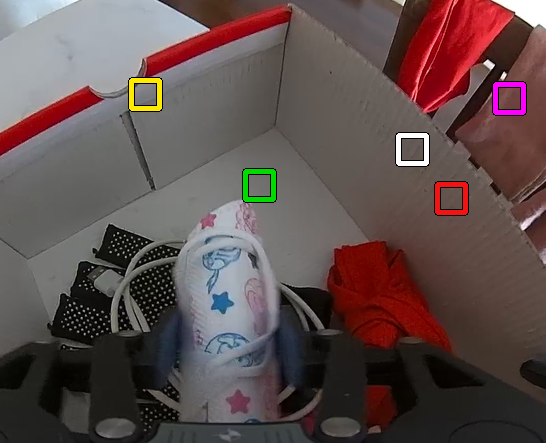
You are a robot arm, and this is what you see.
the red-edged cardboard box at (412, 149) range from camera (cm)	17.1
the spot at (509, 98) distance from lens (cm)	40.0
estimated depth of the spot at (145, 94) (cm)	17.0
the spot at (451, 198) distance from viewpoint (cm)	16.2
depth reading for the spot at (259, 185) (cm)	25.6
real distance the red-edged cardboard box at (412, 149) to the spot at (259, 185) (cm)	11.4
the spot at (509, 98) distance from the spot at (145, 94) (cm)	44.0
